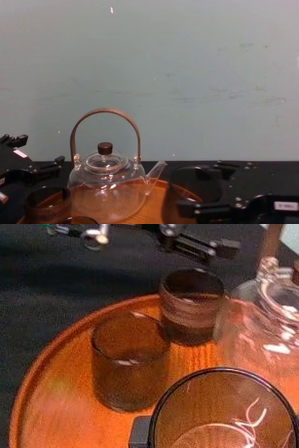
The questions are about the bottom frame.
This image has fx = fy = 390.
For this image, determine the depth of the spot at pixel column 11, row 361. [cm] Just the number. 38.8
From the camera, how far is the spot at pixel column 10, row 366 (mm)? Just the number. 382
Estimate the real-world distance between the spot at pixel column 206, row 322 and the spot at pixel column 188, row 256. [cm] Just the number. 6.9
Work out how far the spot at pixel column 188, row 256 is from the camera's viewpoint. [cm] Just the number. 36.4
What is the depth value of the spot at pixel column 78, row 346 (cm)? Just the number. 40.2
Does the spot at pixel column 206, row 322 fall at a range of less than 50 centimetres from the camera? Yes.
